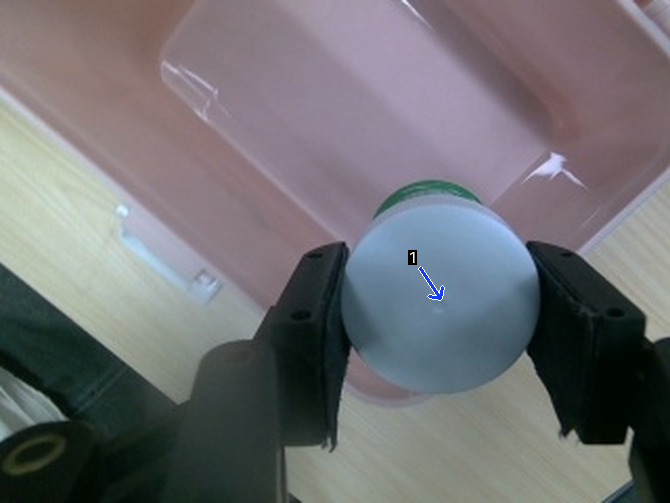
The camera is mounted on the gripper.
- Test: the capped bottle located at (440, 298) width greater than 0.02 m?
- Yes
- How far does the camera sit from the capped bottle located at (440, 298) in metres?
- 0.089 m
